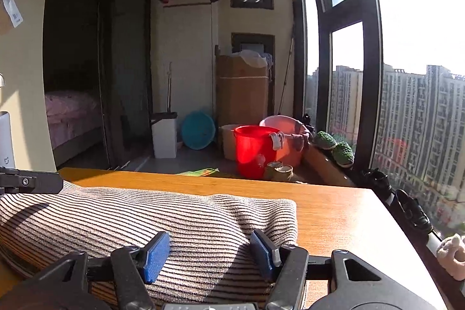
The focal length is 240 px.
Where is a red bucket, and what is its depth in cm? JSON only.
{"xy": [255, 151], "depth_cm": 158.1}
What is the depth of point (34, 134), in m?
0.753
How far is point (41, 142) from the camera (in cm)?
79.6
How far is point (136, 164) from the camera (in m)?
1.911
